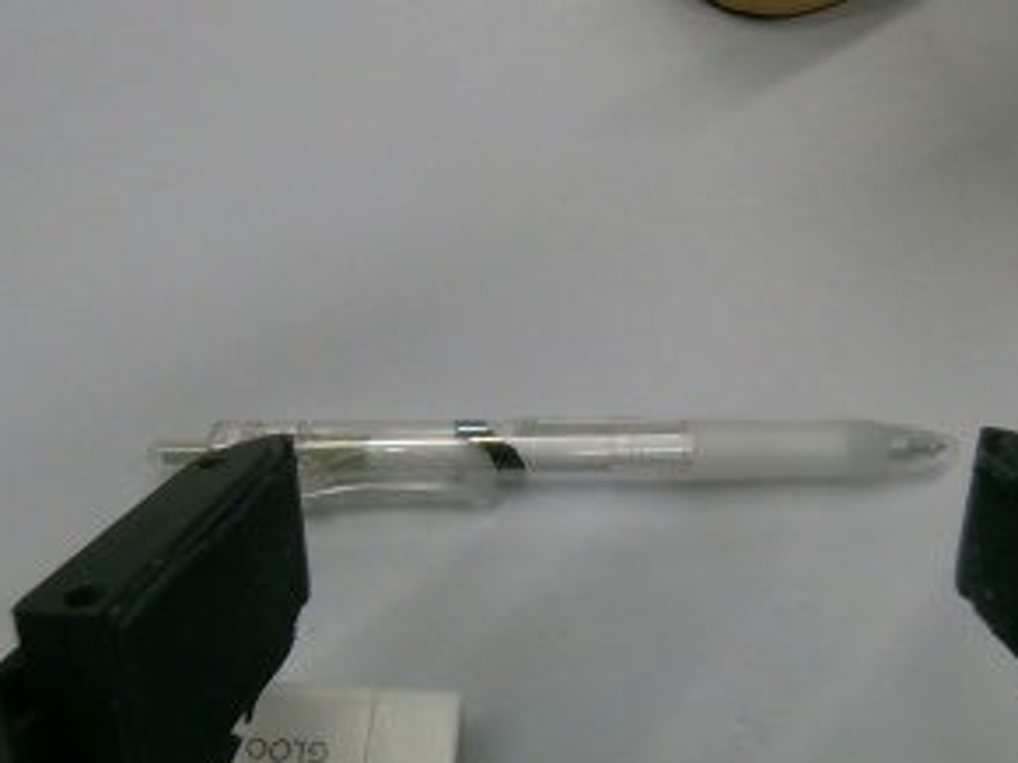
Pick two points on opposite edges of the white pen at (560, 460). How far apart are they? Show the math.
Real span ≈ 15.6 cm
Opposite edges: (159, 464), (953, 457)
Span in the image = √((953 - 159)² + (464 - 457)²) = 794 px
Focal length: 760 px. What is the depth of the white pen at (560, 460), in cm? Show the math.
Distance = focal length · real span / span in the image = 760 · 15.6 / 794 = 14.9 cm
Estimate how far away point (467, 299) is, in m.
0.17
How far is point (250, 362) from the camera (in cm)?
15.6
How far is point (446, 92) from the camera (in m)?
0.21
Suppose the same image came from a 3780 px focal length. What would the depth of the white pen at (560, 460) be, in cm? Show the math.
Distance = focal length · real span / span in the image = 3780 · 15.6 / 794 = 74.3 cm
